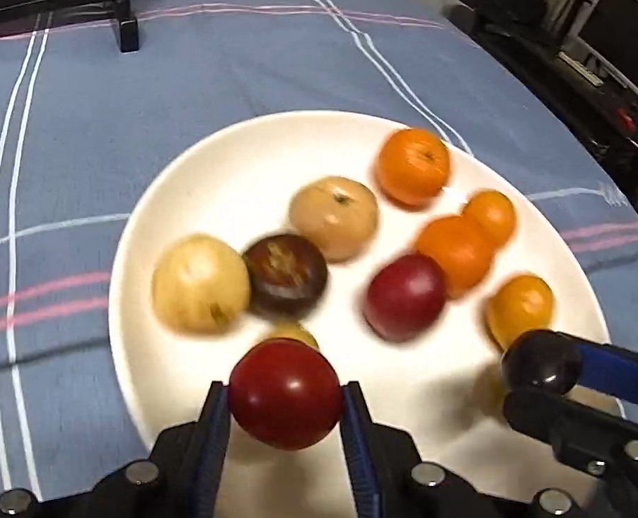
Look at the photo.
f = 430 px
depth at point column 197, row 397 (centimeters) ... 15
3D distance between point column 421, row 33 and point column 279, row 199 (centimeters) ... 35
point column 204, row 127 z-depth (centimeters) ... 26
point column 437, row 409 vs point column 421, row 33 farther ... point column 421, row 33
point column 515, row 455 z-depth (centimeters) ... 18
